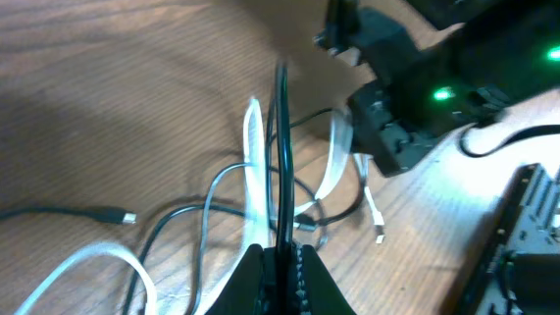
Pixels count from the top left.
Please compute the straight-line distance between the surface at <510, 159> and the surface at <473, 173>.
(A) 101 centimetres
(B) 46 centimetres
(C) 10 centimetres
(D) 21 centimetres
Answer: (C)
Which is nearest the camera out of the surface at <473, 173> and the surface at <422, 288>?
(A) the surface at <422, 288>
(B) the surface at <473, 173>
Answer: (A)
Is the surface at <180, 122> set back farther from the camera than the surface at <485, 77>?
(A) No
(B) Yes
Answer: (B)
